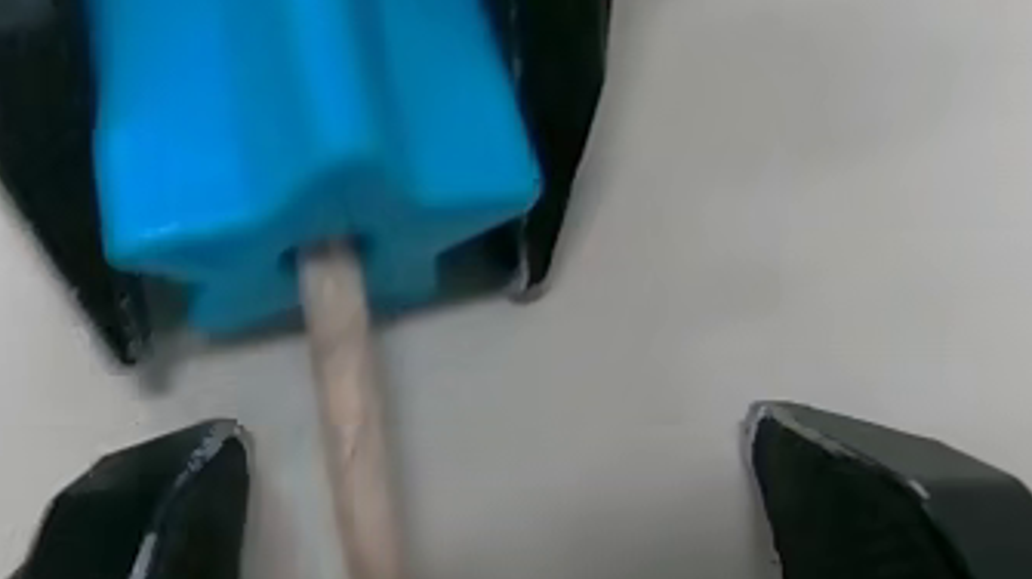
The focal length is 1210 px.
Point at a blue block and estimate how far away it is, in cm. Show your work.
Position in the image: (306, 84)
Edge pixels: (99, 91), (488, 27)
Size in pixels = sqrt((488 - 99)^2 + (91 - 27)^2) = 394 px
True size: about 3.0 cm
Depth = focal length * true size / size in pixels = 1210 * 3.0 / 394 = 9.2 cm
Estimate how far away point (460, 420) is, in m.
0.104
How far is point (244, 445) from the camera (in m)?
0.102
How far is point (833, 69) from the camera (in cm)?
11.6
